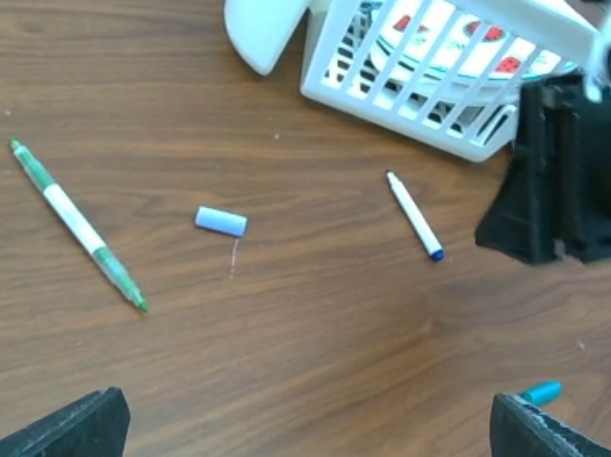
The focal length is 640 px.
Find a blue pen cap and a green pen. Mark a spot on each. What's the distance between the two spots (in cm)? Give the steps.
Blue pen cap: at (212, 220), depth: about 39.6 cm
Green pen: at (41, 179), depth: about 36.0 cm
Gap in the image plane: about 9.2 cm
Depth gap = 39.6 - 36.0 = 3.6 cm
Distance = sqrt(gap in the image plane^2 + depth gap^2) = sqrt(9.2^2 + 3.6^2) = 9.9 cm
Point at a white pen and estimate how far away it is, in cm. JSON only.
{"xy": [423, 230], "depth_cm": 47.5}
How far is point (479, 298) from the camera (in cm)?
47.0
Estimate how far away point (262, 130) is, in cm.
47.2
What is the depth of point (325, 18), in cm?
47.2
